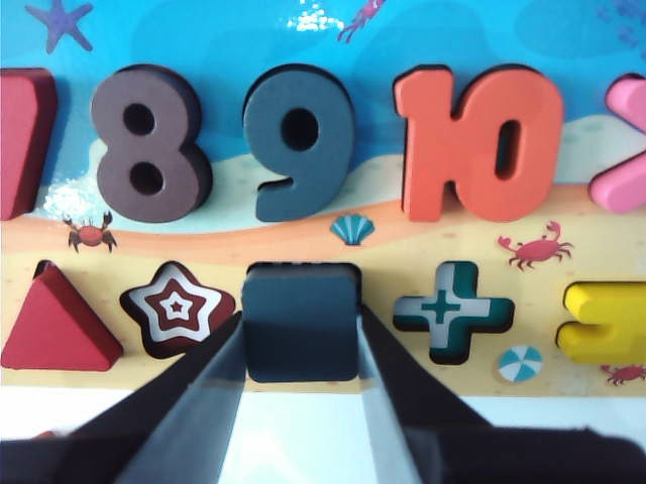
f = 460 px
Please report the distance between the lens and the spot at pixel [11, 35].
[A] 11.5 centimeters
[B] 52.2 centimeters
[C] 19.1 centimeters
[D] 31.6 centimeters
[A] 11.5 centimeters

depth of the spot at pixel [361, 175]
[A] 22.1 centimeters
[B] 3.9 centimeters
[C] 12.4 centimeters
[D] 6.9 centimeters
[C] 12.4 centimeters

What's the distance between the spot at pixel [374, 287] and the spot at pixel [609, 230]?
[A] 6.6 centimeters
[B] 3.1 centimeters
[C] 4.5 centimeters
[A] 6.6 centimeters

